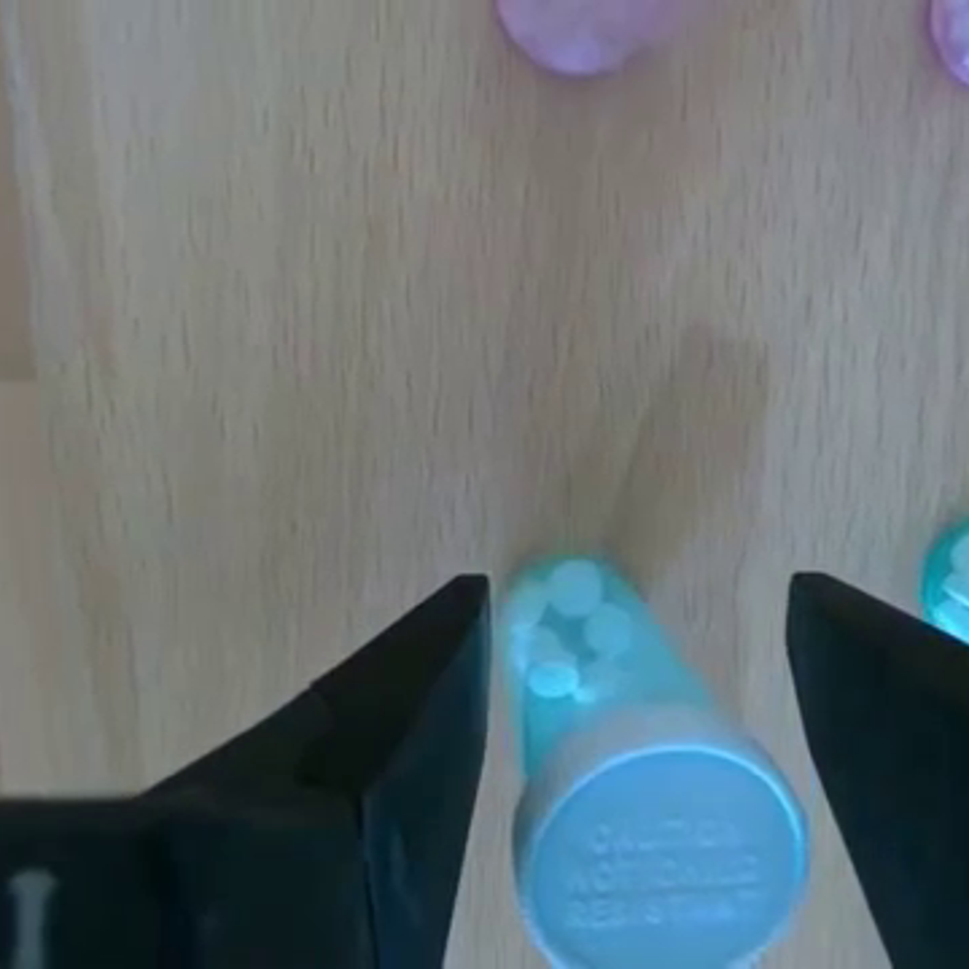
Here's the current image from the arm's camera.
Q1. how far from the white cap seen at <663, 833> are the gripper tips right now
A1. ~3.8 cm

